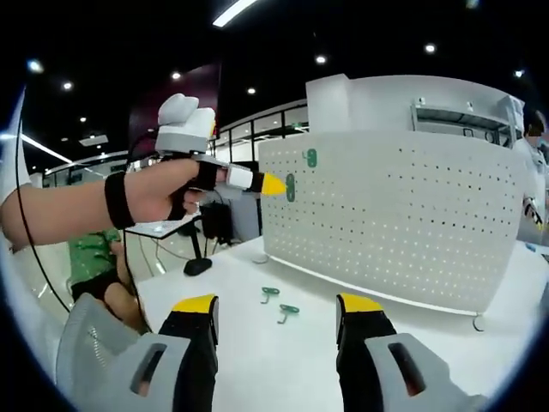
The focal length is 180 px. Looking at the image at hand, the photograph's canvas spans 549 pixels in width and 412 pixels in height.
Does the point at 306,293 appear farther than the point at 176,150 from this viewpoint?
Yes

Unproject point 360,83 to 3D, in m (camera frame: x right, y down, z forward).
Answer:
(1.311, -2.028, 2.103)

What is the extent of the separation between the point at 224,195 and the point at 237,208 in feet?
7.878

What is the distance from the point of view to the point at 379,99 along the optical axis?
6.567 feet

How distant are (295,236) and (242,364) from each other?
356 mm

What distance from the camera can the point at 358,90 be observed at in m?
2.164

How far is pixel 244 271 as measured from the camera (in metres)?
0.518

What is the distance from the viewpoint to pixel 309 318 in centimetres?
32.4

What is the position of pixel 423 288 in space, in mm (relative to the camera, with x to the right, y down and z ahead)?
(323, 169, 277)

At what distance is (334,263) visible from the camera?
43.3cm

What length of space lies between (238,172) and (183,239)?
3.060m

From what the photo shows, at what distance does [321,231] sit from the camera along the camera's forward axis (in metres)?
0.442

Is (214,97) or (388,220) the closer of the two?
(388,220)

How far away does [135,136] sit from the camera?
64.1 cm

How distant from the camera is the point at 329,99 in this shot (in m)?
2.317

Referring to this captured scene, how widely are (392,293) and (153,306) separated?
0.580 meters

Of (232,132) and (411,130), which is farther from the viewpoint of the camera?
(232,132)
